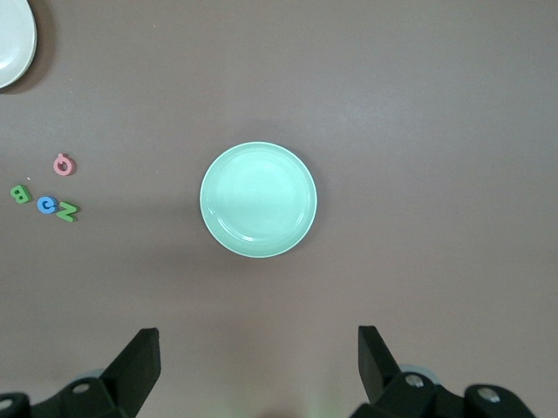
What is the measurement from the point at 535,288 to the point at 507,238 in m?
0.11

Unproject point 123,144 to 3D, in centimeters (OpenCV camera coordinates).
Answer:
(-27.6, -11.6, 58.8)

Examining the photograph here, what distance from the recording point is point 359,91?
55.9 centimetres

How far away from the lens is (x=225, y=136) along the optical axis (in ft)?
1.90

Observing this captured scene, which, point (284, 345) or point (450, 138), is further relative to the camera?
point (284, 345)

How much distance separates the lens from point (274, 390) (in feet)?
2.17

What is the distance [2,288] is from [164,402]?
387 millimetres

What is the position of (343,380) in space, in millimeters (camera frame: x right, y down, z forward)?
(122, 330, 652)

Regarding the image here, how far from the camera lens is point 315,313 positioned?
0.63 metres

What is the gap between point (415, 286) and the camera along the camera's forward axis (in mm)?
613

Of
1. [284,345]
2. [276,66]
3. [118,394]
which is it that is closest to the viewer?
[118,394]

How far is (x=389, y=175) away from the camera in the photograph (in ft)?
1.91

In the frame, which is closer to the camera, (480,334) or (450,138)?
(450,138)

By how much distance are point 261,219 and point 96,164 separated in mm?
311

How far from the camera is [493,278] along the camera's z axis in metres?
0.60

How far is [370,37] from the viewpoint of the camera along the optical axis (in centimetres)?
54.4

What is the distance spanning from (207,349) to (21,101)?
0.56m

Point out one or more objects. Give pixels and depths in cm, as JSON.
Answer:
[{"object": "brown table", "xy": [418, 104], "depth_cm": 55.9}, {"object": "mint green plate", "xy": [257, 199], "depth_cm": 59.2}]
